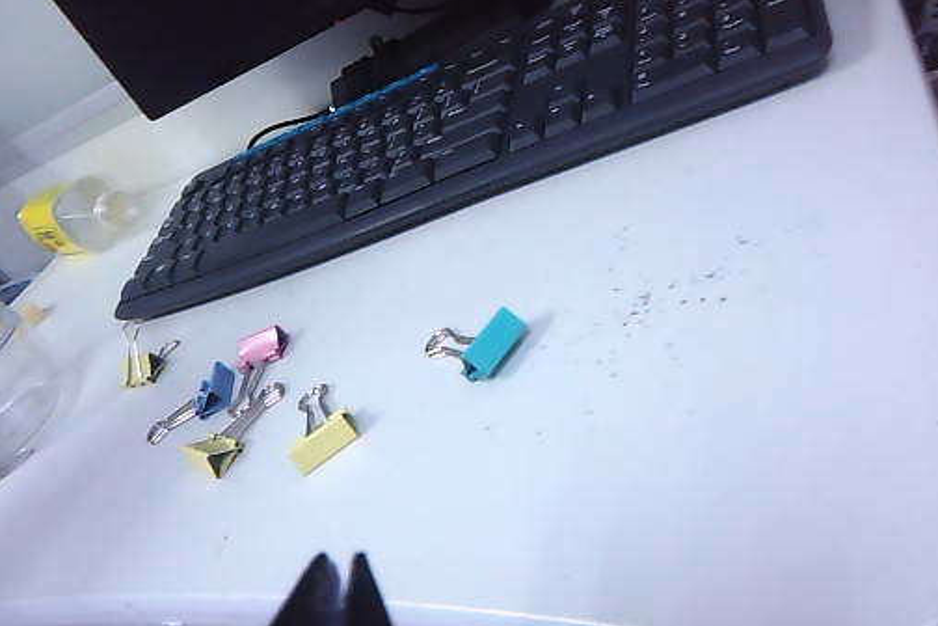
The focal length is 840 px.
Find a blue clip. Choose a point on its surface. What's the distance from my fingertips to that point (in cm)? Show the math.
Where the fingertips would meet: pixel (346, 565), depth ≈ 9.6 cm
Blue clip: pixel (214, 395), depth ≈ 40.1 cm
Forward = object depth − fingertip depth = 40.1 − 9.6 = 30.5 cm
Right of the fingertips ≈ -9.1 cm
Down from the fingertips ≈ 3.9 cm
Straight-line distance = √(forward² + right² + down²) = √(30.5² + (-9.1)² + 3.9²) = 32.1 cm
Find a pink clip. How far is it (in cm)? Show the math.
Location: (259, 349)
Opposite edges: (238, 356), (287, 337)
Apparent span = √((287 − 238)² + (356 − 337)²) = 53 px
True span ≈ 2.5 cm
Depth = focal length × true span ÷ apparent span = 840 × 2.5 ÷ 53 = 39.6 cm
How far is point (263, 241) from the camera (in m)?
0.488
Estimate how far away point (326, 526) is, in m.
0.291
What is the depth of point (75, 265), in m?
0.770
